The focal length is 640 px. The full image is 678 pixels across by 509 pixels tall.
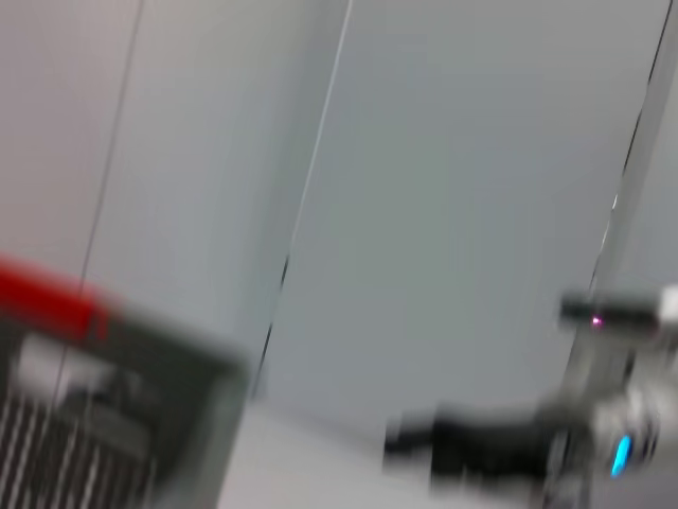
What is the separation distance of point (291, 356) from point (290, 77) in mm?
380

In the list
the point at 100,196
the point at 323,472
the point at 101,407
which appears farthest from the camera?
the point at 323,472

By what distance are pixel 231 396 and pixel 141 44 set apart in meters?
0.351

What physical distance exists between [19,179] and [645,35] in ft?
2.319

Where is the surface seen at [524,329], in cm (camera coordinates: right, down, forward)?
(24.3, 8.9, 82.0)

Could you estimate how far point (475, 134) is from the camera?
0.838m

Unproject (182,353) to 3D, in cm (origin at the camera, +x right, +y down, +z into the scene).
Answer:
(-8.3, 5.3, 35.8)

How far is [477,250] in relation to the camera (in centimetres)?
83.7

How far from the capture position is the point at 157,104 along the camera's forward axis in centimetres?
58.1

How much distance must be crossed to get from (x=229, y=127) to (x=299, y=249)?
0.847 feet

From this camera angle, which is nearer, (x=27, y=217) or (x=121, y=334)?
(x=121, y=334)

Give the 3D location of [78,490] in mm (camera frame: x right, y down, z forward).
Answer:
(-149, 136, 382)

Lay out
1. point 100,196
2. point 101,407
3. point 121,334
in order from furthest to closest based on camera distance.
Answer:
point 100,196 → point 101,407 → point 121,334

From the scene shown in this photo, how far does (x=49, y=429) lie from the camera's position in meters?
0.392

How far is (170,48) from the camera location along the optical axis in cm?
57.4

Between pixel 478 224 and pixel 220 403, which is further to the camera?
pixel 478 224

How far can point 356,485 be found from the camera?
76.6cm

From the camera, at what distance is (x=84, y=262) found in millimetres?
551

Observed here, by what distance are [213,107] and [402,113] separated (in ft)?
0.987

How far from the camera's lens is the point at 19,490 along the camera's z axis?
1.285 ft

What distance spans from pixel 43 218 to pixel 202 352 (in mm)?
222

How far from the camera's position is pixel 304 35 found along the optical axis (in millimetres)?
790
